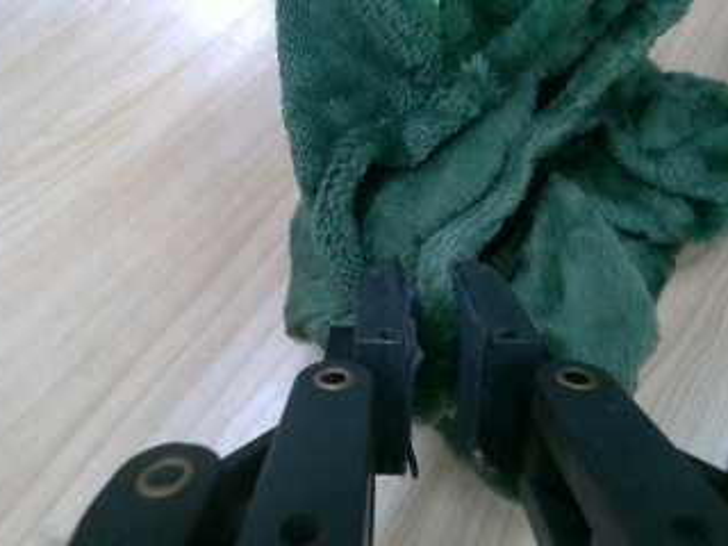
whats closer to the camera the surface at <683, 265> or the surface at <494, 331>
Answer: the surface at <494, 331>
